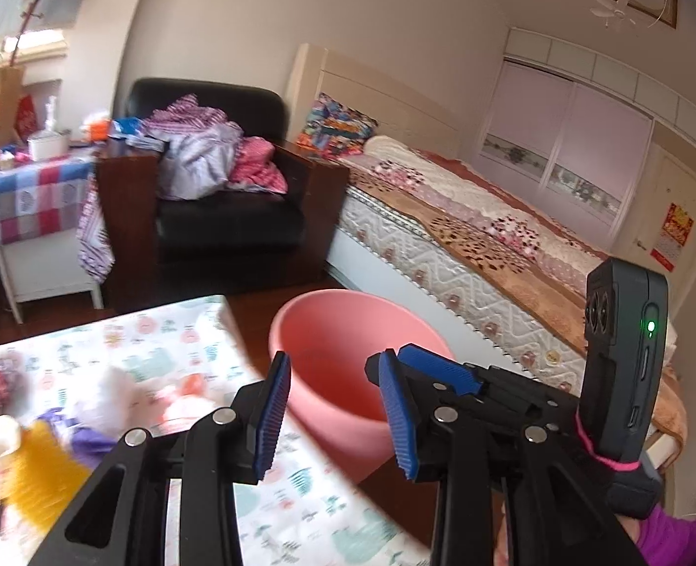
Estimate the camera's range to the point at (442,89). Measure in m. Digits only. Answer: 2.075
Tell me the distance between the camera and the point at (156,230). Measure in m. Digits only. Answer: 0.766
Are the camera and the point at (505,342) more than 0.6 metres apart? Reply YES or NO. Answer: YES
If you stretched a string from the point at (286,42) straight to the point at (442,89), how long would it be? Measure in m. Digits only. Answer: 1.430
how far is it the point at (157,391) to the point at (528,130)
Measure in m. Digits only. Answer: 3.391
